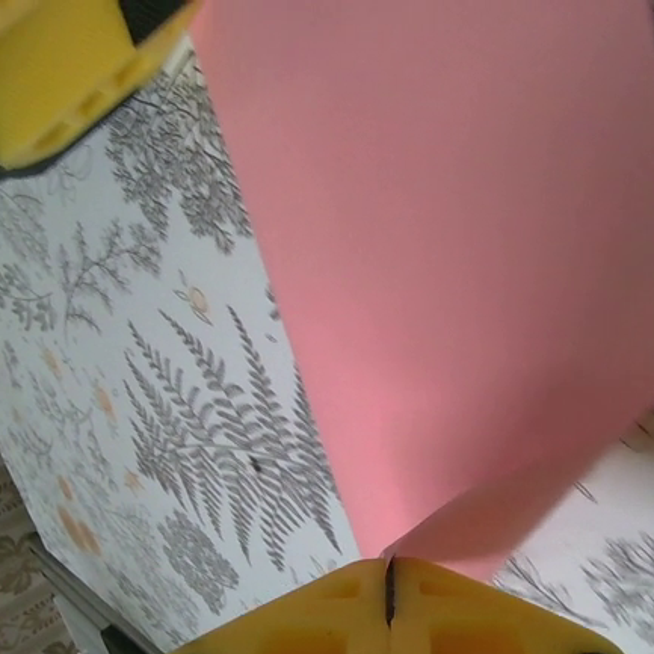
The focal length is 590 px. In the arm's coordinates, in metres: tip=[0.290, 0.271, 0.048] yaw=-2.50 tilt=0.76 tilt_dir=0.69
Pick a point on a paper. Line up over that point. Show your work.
Paper: at (470, 257)
Going straight down, the gripper lands at: (509, 483)
Offset right in the image: about -0.011 m
Offset up in the image: about 0.043 m
Image right, in the arm's axes = (cos(yaw), sin(yaw)) = (cos(-2.50), sin(-2.50)) = (-0.801, -0.598)
Image up, in the arm's axes = (-sin(yaw), cos(yaw)) = (0.598, -0.801)
Move = offset right * image right + offset up * image up = -0.011 * (-0.801, -0.598) + 0.043 * (0.598, -0.801) = (0.035, -0.028) m
Target = tip + move = (0.290, 0.271) + (0.035, -0.028) = (0.325, 0.243) m
Length of the move = sqrt(0.035^2 + (-0.028)^2) = 0.045 m
Lined up before the move (within 0.02 m)? 0.045 >= 0.02, so no
